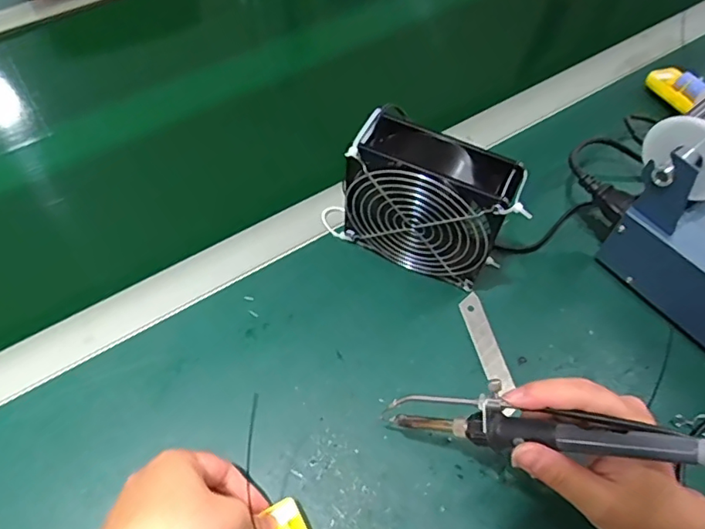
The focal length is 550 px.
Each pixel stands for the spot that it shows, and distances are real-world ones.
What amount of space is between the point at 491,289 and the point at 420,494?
17.5 cm

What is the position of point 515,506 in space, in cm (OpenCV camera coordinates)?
(11.0, 16.3, 36.8)

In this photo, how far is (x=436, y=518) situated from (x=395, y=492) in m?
0.032

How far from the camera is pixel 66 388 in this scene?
409 millimetres

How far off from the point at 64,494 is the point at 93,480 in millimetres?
19

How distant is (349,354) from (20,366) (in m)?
0.253

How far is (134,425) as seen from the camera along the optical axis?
399mm

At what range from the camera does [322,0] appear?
5.537ft

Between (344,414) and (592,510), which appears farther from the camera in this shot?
(344,414)

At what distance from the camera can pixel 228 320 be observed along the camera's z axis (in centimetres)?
44.3

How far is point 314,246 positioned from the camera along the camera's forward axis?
0.479 meters

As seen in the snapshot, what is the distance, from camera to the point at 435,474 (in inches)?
15.04

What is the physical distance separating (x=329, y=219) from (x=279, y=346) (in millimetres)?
125

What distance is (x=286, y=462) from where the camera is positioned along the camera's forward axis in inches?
15.25

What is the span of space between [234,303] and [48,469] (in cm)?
17.3

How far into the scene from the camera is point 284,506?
361 mm

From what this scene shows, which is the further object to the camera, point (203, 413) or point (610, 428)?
point (203, 413)

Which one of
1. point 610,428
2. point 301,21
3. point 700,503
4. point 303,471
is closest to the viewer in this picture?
point 610,428

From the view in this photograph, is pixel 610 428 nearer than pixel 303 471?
Yes

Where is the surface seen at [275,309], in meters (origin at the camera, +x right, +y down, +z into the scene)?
(-0.063, 0.037, 0.450)

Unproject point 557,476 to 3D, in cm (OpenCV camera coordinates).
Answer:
(11.1, 11.5, 29.4)

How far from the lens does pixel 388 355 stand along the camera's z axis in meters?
0.434

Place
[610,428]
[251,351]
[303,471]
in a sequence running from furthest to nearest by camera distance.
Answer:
[251,351] > [303,471] > [610,428]
